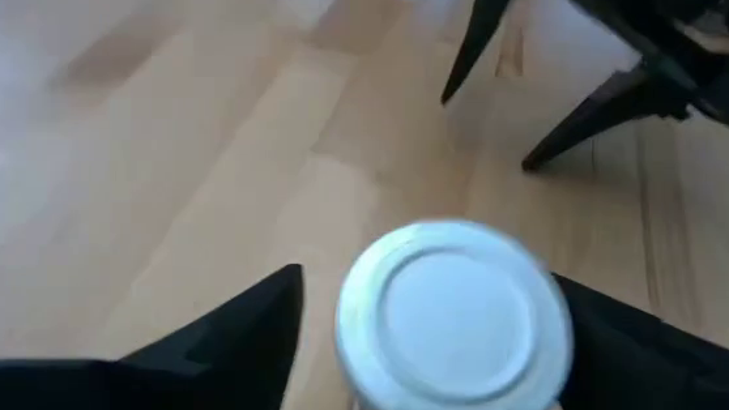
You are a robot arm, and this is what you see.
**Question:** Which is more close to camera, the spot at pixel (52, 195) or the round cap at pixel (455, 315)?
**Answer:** the round cap at pixel (455, 315)

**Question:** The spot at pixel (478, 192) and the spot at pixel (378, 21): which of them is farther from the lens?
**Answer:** the spot at pixel (378, 21)

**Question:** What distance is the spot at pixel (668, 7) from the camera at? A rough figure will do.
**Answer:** ~17cm

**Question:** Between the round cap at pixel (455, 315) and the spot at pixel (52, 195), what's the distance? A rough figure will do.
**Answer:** ~23cm

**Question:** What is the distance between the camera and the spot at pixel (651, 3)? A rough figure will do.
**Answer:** ~19cm

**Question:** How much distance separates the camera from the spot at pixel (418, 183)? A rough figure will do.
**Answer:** ~24cm

